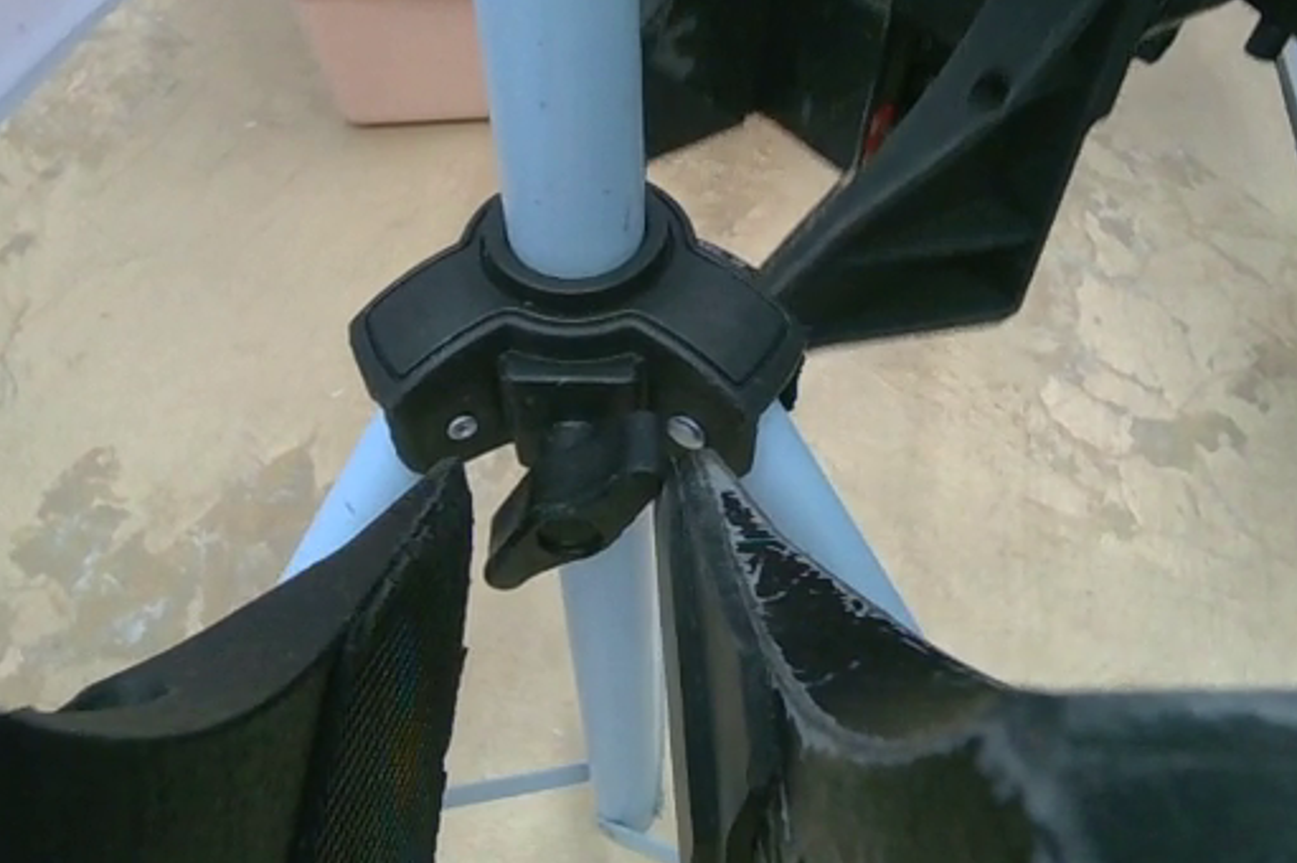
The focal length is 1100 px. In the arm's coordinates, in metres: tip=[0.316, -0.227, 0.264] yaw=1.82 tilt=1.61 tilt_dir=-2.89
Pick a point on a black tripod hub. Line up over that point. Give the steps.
Black tripod hub: pixel (623, 369)
Spot straight below the gripper: (578, 476)
Error right in the image ≈ 0.007 m
Error up in the image ≈ 0.007 m
Image right, in the arm's axes = (cos(yaw), sin(yaw)) = (cos(1.82), sin(1.82)) = (-0.247, 0.969)
Image up, in the arm's axes = (-sin(yaw), cos(yaw)) = (-0.969, -0.247)
Move = error right × image right + error up × image up = 0.007 × (-0.247, 0.969) + 0.007 × (-0.969, -0.247) = (-0.009, 0.005) m
Goal = tip + move = (0.316, -0.227) + (-0.009, 0.005) = (0.307, -0.222) m
Length of the move = √((-0.009)² + 0.005²) = 0.010 m
Lined up before the move (within 0.02 m)? 0.010 < 0.02, so yes
